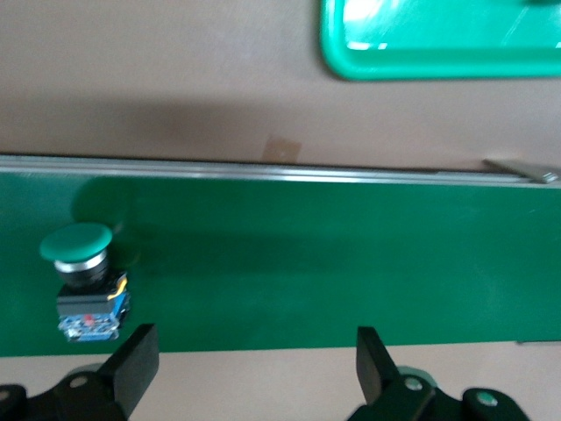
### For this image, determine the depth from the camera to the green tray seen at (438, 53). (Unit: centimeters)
26.2

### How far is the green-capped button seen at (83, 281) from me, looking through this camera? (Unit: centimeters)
21.8

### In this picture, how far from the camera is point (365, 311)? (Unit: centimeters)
27.7

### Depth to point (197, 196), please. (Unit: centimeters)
22.7

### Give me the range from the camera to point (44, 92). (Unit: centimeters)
25.1

